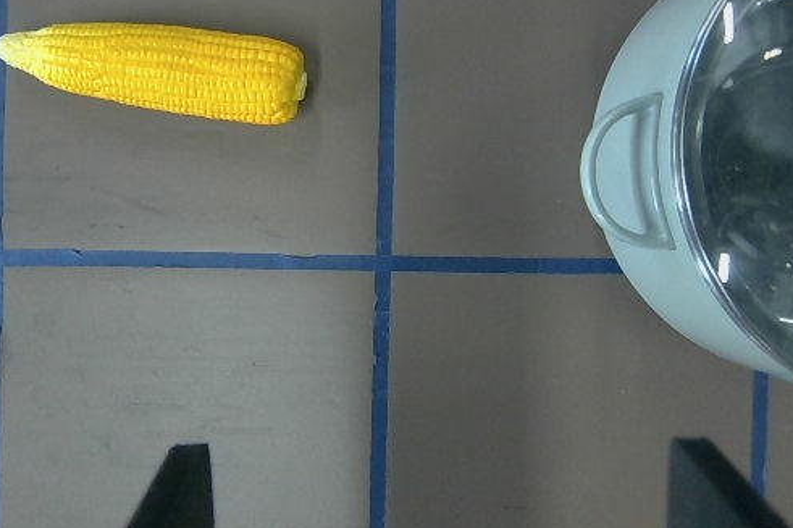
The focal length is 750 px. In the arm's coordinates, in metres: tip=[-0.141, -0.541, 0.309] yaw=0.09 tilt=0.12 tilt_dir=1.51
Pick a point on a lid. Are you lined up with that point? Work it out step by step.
Lid: pixel (782, 102)
Spot straight below the gripper: (388, 289)
Gap right in the image ≈ 0.223 m
Gap up in the image ≈ 0.107 m
Image right, in the arm's axes = (cos(yaw), sin(yaw)) = (cos(0.09), sin(0.09)) = (0.996, 0.090)
Image up, in the arm's axes = (-sin(yaw), cos(yaw)) = (-0.090, 0.996)
Move = gap right × image right + gap up × image up = 0.223 × (0.996, 0.090) + 0.107 × (-0.090, 0.996) = (0.212, 0.127) m
New position = tip + move = (-0.141, -0.541) + (0.212, 0.127) = (0.071, -0.414) m
Length of the move = √(0.212² + 0.127²) = 0.247 m
Lined up (within 0.02 m)? 0.247 ≥ 0.02, so no
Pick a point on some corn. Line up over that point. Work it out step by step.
Corn: pixel (180, 70)
Spot straight below the gripper: (388, 289)
Gap right in the image ≈ -0.116 m
Gap up in the image ≈ 0.129 m
Image right, in the arm's axes = (cos(yaw), sin(yaw)) = (cos(0.09), sin(0.09)) = (0.996, 0.090)
Image up, in the arm's axes = (-sin(yaw), cos(yaw)) = (-0.090, 0.996)
Move = gap right × image right + gap up × image up = -0.116 × (0.996, 0.090) + 0.129 × (-0.090, 0.996) = (-0.127, 0.118) m
New position = tip + move = (-0.141, -0.541) + (-0.127, 0.118) = (-0.268, -0.423) m
Length of the move = √((-0.127)² + 0.118²) = 0.173 m
Lined up before moving (within 0.02 m)? 0.173 ≥ 0.02, so no
